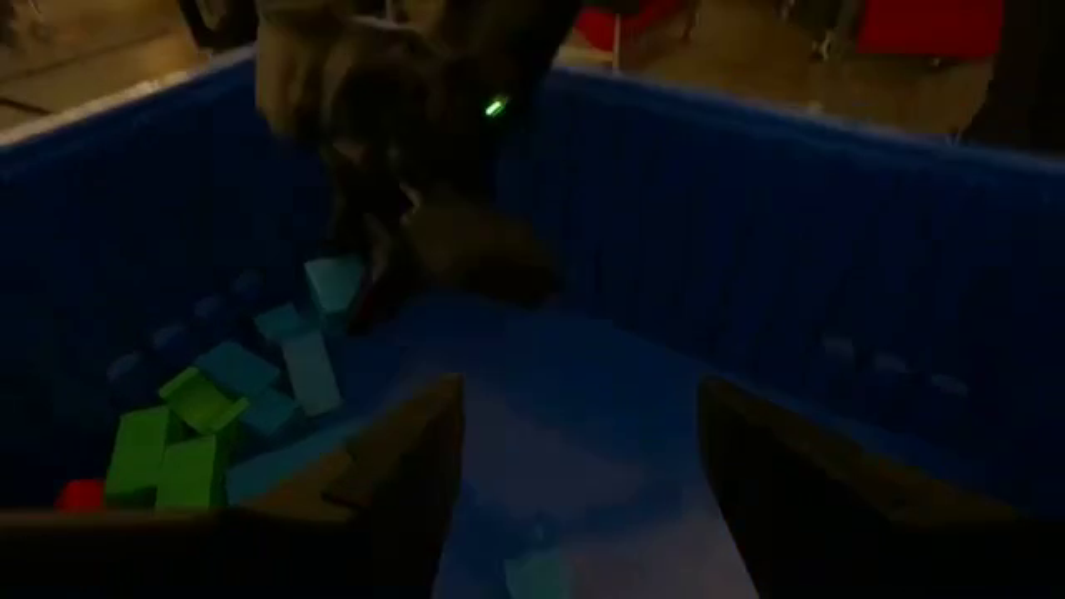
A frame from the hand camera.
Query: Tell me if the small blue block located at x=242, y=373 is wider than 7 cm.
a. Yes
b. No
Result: b
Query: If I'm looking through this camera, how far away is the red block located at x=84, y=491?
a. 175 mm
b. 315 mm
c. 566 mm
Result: b
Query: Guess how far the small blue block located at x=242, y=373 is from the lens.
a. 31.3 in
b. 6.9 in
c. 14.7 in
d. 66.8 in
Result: c
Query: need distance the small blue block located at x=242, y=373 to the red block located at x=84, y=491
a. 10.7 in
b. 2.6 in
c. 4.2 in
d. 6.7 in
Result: c
